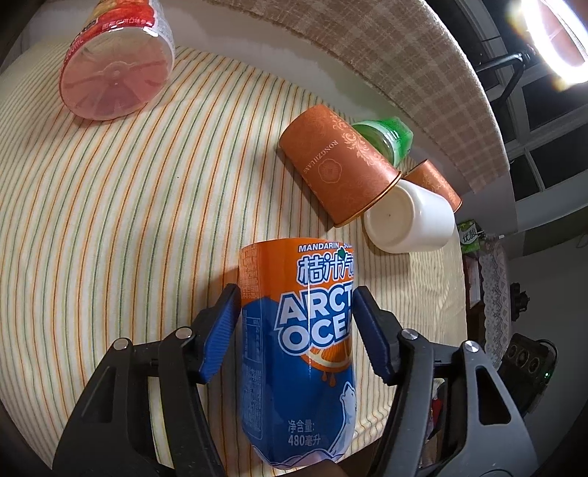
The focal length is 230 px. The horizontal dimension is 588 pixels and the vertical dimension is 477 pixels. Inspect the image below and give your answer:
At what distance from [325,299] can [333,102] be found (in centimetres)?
26.4

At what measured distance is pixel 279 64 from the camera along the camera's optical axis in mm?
204

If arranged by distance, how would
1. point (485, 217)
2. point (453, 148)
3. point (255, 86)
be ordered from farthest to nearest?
1. point (485, 217)
2. point (453, 148)
3. point (255, 86)

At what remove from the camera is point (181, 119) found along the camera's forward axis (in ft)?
0.463

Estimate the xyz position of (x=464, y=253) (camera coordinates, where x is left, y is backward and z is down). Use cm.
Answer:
(-63.5, -66.9, 7.8)

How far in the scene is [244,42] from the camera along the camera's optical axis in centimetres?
17.1

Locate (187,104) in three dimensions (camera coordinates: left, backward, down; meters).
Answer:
(0.086, -0.147, -0.104)

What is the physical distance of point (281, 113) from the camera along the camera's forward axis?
203 millimetres

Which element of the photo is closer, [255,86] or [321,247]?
[321,247]

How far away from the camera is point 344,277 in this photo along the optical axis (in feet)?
0.325

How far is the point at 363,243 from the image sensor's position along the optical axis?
0.216 m

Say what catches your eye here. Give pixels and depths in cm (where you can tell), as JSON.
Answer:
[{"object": "checked backrest", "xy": [367, 55], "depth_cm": 18.5}, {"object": "red-labelled bottle", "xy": [116, 65]}, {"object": "green bottle", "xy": [386, 137], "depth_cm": 18.1}, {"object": "white cup", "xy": [410, 222], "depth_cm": 17.4}]

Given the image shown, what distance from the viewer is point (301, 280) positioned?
0.300 feet

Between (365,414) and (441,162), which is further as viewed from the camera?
(441,162)

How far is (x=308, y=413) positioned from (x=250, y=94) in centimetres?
24.4

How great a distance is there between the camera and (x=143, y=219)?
11.3 cm

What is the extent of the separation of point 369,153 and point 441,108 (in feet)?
0.721

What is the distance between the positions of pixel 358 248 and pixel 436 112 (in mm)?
246
